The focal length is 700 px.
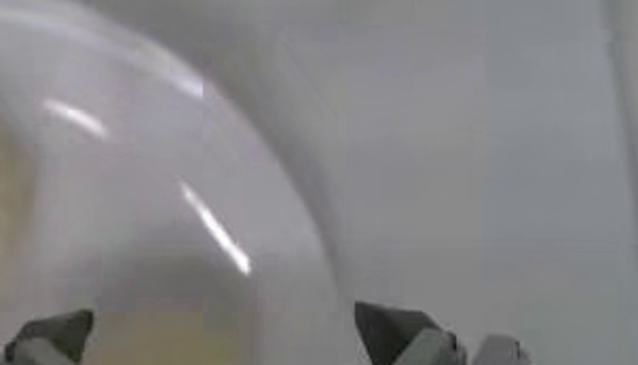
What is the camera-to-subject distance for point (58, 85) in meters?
0.29

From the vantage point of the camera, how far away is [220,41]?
33.8 centimetres

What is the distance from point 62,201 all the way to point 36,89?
0.164 ft

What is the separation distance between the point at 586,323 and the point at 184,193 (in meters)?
0.22

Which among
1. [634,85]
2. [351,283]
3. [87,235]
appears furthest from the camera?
[634,85]

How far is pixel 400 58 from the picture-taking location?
1.234 feet

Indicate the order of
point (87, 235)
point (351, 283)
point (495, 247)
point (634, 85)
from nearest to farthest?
point (87, 235) < point (351, 283) < point (495, 247) < point (634, 85)

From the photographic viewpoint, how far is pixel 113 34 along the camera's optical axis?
291 mm

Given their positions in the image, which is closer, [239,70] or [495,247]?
[239,70]

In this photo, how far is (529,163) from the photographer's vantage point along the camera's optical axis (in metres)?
0.39

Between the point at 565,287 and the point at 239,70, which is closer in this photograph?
the point at 239,70

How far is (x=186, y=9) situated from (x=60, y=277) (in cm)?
14.3

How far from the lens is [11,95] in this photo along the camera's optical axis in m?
0.28

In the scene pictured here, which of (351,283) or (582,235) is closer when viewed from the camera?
(351,283)

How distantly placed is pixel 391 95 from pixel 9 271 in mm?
207

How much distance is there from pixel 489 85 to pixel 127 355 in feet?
0.78

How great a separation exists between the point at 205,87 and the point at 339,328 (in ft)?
0.40

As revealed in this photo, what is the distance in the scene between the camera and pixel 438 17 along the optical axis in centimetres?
39.2

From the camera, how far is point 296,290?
31.1cm

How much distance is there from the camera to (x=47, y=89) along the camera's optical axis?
0.29 metres

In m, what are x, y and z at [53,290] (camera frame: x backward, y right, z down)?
(-0.281, -0.112, 0.046)

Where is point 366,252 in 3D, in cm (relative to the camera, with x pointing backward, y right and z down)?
(-34.5, 2.1, 3.3)

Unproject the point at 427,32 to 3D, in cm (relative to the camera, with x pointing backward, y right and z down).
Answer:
(-38.7, 5.6, -8.1)
